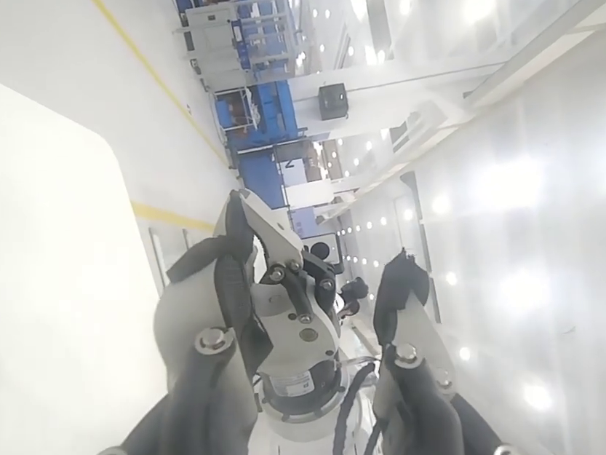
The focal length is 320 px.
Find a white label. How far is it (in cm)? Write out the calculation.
Position in the image: (300, 384)
Edges: (272, 388), (313, 381)
Apparent size = sqrt((313 - 272)^2 + (388 - 381)^2) = 42 px
Real size: about 2.9 cm
Depth = focal length * real size / apparent size = 320 * 2.9 / 42 = 22.1 cm
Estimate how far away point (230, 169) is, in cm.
605.0
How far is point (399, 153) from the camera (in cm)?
637.6
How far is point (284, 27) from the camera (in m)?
5.04
